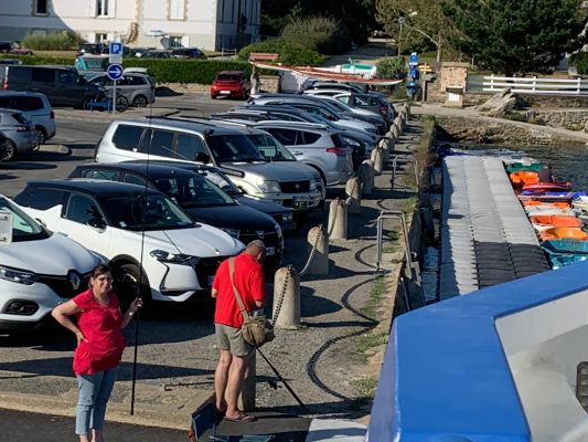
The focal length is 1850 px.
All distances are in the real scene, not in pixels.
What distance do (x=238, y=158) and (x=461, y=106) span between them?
45.6m

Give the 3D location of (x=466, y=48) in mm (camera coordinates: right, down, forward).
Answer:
(7225, -7303, 79400)

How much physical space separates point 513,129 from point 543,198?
2958 centimetres

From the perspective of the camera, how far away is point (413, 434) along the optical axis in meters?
2.34

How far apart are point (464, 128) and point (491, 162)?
727 inches

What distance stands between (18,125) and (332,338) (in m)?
21.2

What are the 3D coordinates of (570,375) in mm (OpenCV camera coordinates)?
(592, 331, 4062)

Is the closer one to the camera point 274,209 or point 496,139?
point 274,209

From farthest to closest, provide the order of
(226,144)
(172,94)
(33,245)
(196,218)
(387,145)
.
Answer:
1. (172,94)
2. (387,145)
3. (226,144)
4. (196,218)
5. (33,245)

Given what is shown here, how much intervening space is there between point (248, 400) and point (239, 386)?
28cm

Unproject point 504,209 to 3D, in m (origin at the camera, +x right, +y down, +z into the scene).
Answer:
(3.85, -0.21, 34.64)

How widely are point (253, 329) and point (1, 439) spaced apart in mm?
1951

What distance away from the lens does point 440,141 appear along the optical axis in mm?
63553

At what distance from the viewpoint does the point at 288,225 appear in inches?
1019

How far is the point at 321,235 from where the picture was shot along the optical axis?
2133 cm

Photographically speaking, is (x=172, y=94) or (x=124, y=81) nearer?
(x=124, y=81)

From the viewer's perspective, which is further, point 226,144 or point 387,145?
point 387,145

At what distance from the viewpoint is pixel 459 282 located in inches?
862

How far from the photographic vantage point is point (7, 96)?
4134 centimetres

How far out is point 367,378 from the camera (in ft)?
49.2

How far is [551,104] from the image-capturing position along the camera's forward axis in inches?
2907

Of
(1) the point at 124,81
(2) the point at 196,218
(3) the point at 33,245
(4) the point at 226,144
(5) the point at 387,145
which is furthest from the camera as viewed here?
(1) the point at 124,81

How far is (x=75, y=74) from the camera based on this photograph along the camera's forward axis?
2325 inches
